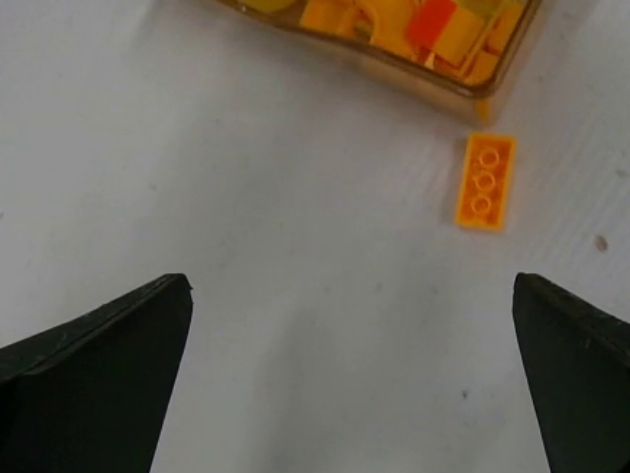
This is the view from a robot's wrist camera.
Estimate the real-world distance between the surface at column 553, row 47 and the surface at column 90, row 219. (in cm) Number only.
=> 19.8
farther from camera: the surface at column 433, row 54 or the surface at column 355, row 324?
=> surface at column 355, row 324
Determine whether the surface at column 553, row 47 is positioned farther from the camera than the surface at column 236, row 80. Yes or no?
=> no
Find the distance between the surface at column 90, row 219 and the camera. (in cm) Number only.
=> 25.1
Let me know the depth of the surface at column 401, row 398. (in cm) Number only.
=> 20.5
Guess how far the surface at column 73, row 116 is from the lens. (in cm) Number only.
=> 25.4
